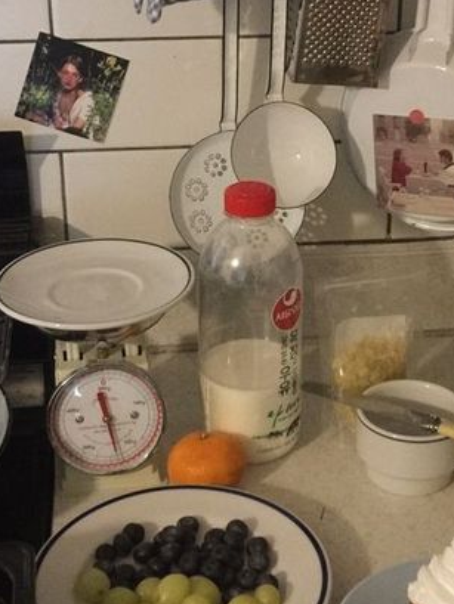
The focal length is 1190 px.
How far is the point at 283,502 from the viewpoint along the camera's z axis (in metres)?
1.06

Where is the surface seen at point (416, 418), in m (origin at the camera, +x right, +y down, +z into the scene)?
(0.17, 0.10, 1.07)

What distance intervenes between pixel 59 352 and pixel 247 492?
0.83 feet

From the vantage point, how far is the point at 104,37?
117 cm

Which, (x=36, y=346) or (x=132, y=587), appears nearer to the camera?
(x=132, y=587)

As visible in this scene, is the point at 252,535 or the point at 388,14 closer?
the point at 252,535

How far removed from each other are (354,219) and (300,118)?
0.16 metres

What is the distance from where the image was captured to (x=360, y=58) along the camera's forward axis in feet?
3.71

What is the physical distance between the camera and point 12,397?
1159mm

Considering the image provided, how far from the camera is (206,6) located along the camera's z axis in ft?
3.80

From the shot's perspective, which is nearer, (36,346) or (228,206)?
(228,206)

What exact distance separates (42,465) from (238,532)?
0.22 meters

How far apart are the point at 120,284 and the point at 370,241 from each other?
0.30 metres

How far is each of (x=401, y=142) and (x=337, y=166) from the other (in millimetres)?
89

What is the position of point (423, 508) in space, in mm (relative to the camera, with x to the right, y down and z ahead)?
(172, 180, 1045)

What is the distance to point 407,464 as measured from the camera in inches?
40.9

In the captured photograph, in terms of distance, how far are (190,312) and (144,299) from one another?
19 centimetres

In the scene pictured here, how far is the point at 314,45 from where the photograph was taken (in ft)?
3.67

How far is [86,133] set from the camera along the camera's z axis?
1208mm

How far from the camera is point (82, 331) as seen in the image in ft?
3.51

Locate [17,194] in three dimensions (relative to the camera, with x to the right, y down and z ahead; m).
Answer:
(-0.21, -0.11, 1.21)
